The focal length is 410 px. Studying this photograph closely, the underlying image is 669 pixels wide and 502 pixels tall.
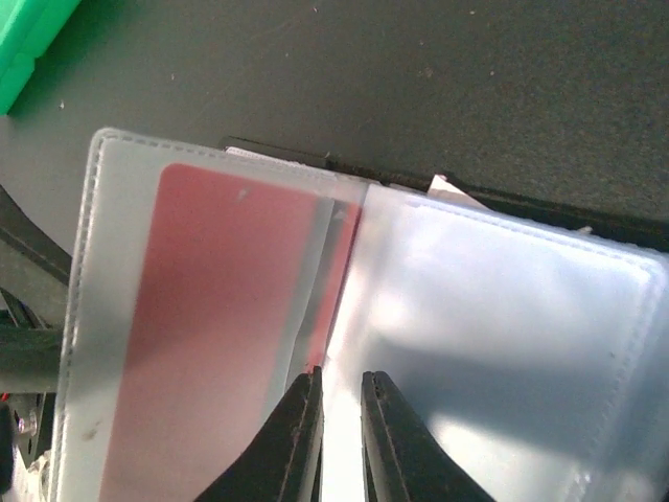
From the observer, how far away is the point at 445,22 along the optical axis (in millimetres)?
99

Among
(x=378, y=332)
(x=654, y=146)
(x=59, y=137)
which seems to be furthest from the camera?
(x=59, y=137)

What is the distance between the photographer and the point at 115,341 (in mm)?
83

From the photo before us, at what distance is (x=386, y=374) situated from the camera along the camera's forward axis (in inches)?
3.43

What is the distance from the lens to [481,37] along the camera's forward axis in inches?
3.67

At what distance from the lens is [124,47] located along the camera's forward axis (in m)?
0.22

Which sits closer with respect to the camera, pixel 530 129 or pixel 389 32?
pixel 530 129

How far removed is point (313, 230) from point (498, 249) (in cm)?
4.1

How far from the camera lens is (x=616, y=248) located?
0.226 ft

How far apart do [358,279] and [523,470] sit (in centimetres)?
5.1

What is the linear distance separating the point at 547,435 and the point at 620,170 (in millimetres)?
50

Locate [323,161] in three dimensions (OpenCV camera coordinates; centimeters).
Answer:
(-0.2, -2.7, 12.3)

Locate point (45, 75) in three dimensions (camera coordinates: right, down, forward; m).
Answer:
(-0.226, -0.140, 0.320)

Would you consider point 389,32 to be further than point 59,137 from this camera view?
No

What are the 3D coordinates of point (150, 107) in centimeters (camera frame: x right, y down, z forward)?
(-8.9, -7.2, 20.1)

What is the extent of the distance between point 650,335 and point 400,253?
0.159 feet

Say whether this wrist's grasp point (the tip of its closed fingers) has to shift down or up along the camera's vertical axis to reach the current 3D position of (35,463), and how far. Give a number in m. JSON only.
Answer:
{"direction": "down", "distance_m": 0.103}

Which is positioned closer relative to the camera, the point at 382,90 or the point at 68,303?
the point at 68,303

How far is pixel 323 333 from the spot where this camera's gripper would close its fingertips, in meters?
0.02

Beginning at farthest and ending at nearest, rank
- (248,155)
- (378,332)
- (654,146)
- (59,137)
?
(59,137) > (248,155) > (378,332) > (654,146)

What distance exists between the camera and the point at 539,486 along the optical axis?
7.3 cm

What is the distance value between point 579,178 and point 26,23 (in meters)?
0.33

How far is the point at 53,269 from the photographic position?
0.08 m

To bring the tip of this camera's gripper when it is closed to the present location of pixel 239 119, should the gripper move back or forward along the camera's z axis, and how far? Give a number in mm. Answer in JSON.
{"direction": "forward", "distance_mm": 57}

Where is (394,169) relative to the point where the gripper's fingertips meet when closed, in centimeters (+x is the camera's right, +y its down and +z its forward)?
(1.4, -5.5, 1.1)

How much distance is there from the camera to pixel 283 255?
3.73 inches
